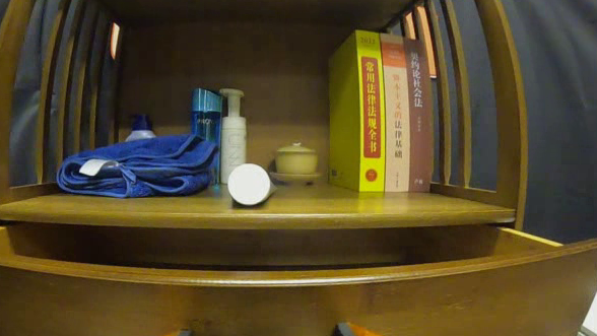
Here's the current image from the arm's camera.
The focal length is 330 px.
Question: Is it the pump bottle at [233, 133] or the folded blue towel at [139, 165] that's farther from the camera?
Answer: The pump bottle lies farther out.

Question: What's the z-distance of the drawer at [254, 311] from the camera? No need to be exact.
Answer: I'd say 6 inches.

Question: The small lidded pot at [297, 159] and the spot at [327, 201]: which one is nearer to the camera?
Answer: That's the spot at [327, 201].

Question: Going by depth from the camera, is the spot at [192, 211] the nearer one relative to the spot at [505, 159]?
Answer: yes

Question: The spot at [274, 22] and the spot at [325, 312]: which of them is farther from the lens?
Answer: It would be the spot at [274, 22].

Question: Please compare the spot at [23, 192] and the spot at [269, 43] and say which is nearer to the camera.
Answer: That would be the spot at [23, 192].

